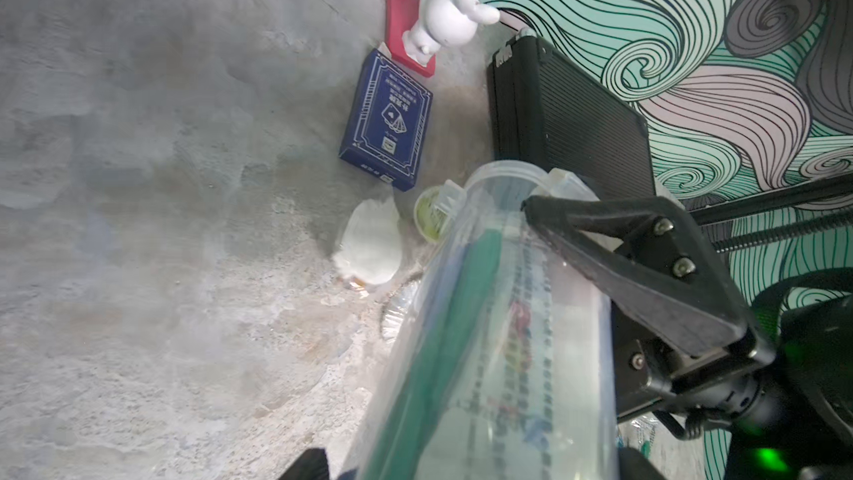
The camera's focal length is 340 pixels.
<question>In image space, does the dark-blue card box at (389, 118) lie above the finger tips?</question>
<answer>Yes.</answer>
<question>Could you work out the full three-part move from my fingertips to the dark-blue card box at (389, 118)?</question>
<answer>2.3 inches to the left, 2.6 inches up and 9.1 inches forward.</answer>
